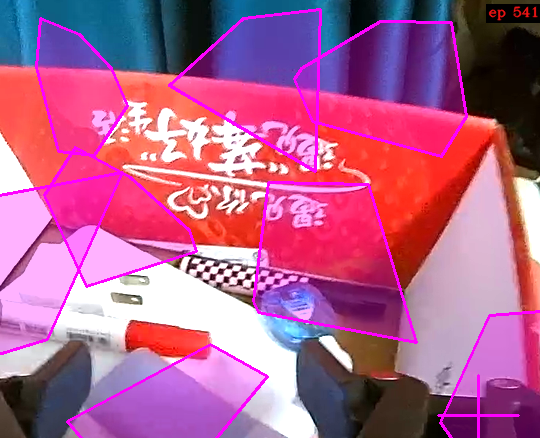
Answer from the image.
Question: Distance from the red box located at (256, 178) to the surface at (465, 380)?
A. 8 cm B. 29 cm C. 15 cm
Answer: C.

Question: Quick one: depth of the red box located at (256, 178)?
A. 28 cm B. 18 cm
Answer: A.

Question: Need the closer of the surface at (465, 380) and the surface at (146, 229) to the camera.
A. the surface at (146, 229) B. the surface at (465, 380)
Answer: B.

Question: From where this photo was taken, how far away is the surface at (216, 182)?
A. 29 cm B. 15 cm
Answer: A.

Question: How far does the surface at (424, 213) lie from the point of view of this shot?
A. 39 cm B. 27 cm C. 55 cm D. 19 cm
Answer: B.

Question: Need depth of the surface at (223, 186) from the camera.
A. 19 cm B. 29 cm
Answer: B.

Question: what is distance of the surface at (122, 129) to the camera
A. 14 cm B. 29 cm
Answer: B.

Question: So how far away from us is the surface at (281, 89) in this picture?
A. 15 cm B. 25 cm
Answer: B.

